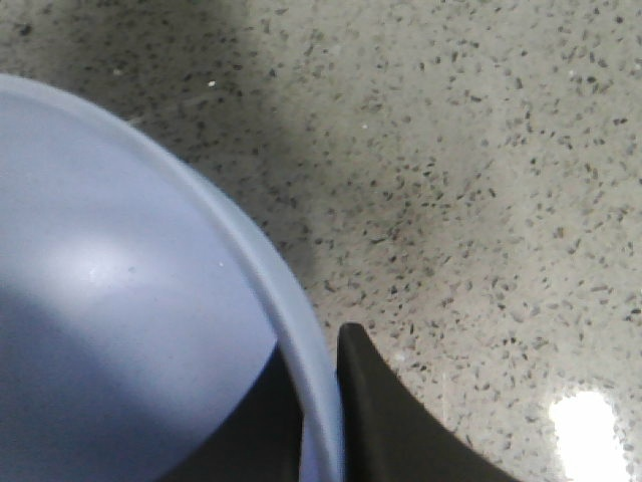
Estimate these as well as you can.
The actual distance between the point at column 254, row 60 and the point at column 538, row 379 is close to 133 millimeters.
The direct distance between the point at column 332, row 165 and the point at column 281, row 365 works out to 78 millimeters.
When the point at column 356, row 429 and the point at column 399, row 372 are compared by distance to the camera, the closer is the point at column 356, row 429.
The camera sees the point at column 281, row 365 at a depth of 94 millimeters.
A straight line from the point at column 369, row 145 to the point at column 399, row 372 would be 72 millimeters long.
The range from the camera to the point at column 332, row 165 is 156 millimeters.
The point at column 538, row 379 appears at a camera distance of 151 millimeters.
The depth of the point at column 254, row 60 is 159 millimeters.
